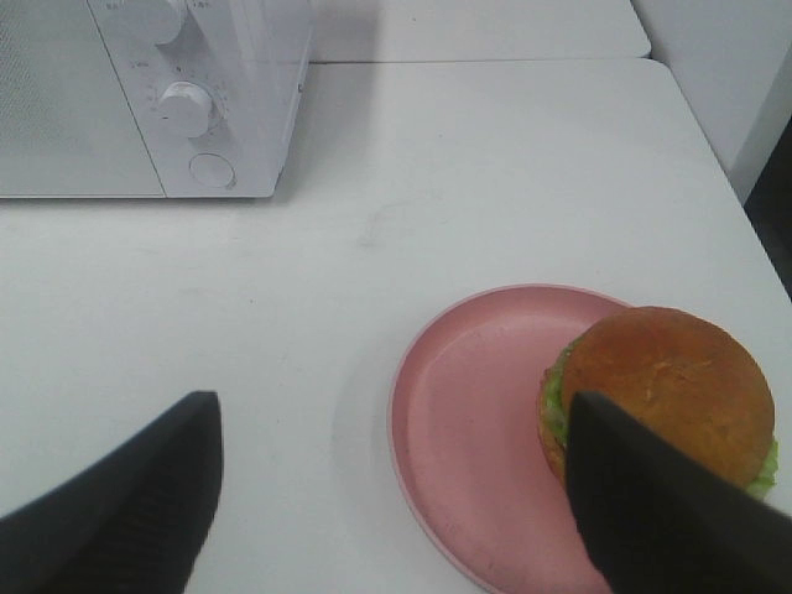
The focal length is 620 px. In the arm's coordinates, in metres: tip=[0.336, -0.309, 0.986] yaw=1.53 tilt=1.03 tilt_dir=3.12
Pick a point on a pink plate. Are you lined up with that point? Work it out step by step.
Pink plate: pixel (483, 491)
Spot straight below the gripper: below the image
Error right in the image ~ 0.047 m
Error up in the image ~ 0.073 m
Image right, in the arm's axes = (cos(yaw), sin(yaw)) = (cos(1.53), sin(1.53)) = (0.041, 0.999)
Image up, in the arm's axes = (-sin(yaw), cos(yaw)) = (-0.999, 0.041)
Move = error right * image right + error up * image up = 0.047 * (0.041, 0.999) + 0.073 * (-0.999, 0.041) = (-0.071, 0.050) m
Target = tip + move = (0.336, -0.309) + (-0.071, 0.050) = (0.265, -0.259) m
Length of the move = sqrt((-0.071)**2 + 0.050**2) = 0.087 m
Lined up (within 0.02 m)? 0.087 >= 0.02, so no
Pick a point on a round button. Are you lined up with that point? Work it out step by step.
Round button: pixel (210, 170)
Spot straight below the gripper: below the image
Error right in the image ~ -0.152 m
Error up in the image ~ 0.332 m
Image right, in the arm's axes = (cos(yaw), sin(yaw)) = (cos(1.53), sin(1.53)) = (0.041, 0.999)
Image up, in the arm's axes = (-sin(yaw), cos(yaw)) = (-0.999, 0.041)
Move = error right * image right + error up * image up = -0.152 * (0.041, 0.999) + 0.332 * (-0.999, 0.041) = (-0.338, -0.138) m
Target = tip + move = (0.336, -0.309) + (-0.338, -0.138) = (-0.002, -0.447) m
Length of the move = sqrt((-0.338)**2 + (-0.138)**2) = 0.365 m
Lined up (within 0.02 m)? 0.365 >= 0.02, so no
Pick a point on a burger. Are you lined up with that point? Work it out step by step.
Burger: pixel (661, 361)
Spot straight below the gripper: below the image
Error right in the image ~ 0.129 m
Error up in the image ~ 0.103 m
Image right, in the arm's axes = (cos(yaw), sin(yaw)) = (cos(1.53), sin(1.53)) = (0.041, 0.999)
Image up, in the arm's axes = (-sin(yaw), cos(yaw)) = (-0.999, 0.041)
Move = error right * image right + error up * image up = 0.129 * (0.041, 0.999) + 0.103 * (-0.999, 0.041) = (-0.098, 0.133) m
Target = tip + move = (0.336, -0.309) + (-0.098, 0.133) = (0.238, -0.176) m
Length of the move = sqrt((-0.098)**2 + 0.133**2) = 0.165 m
Lined up (within 0.02 m)? 0.165 >= 0.02, so no
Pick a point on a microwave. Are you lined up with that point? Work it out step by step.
Microwave: pixel (133, 98)
Spot straight below the gripper: below the image
Error right in the image ~ -0.193 m
Error up in the image ~ 0.338 m
Image right, in the arm's axes = (cos(yaw), sin(yaw)) = (cos(1.53), sin(1.53)) = (0.041, 0.999)
Image up, in the arm's axes = (-sin(yaw), cos(yaw)) = (-0.999, 0.041)
Move = error right * image right + error up * image up = -0.193 * (0.041, 0.999) + 0.338 * (-0.999, 0.041) = (-0.346, -0.179) m
Target = tip + move = (0.336, -0.309) + (-0.346, -0.179) = (-0.010, -0.488) m
Length of the move = sqrt((-0.346)**2 + (-0.179)**2) = 0.390 m
Lined up (within 0.02 m)? 0.390 >= 0.02, so no
